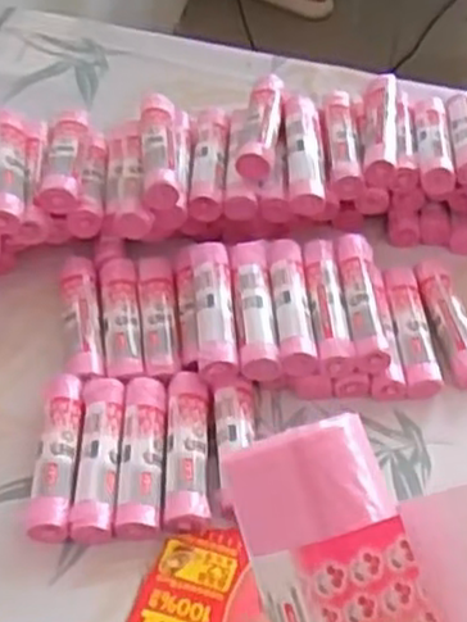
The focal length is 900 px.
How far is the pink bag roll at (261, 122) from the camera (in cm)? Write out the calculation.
Opposite edges: (274, 75), (250, 181)
Physical size ≈ 9.1 cm
Size in the image = √((274 − 250)² + (181 − 75)²) = 109 px
Distance = focal length × physical size ÷ size in the image = 900 × 9.1 ÷ 109 = 75.1 cm
